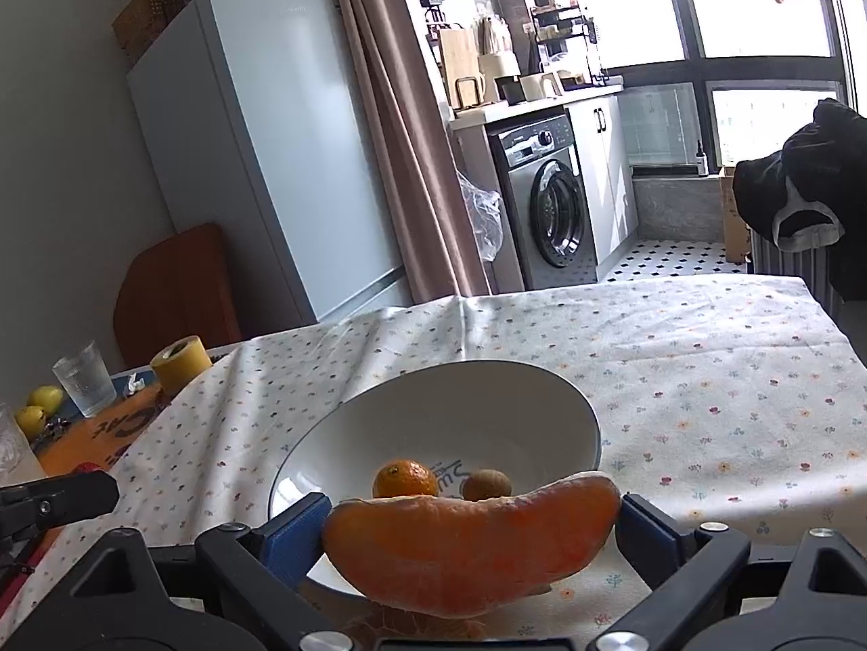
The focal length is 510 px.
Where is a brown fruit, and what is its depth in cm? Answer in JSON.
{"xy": [485, 482], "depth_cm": 27.5}
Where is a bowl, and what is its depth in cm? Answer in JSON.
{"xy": [459, 418], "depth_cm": 35.8}
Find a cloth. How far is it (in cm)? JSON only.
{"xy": [737, 409], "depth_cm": 30.6}
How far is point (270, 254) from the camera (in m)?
1.051
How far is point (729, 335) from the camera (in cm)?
38.3
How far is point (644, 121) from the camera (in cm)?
245.1
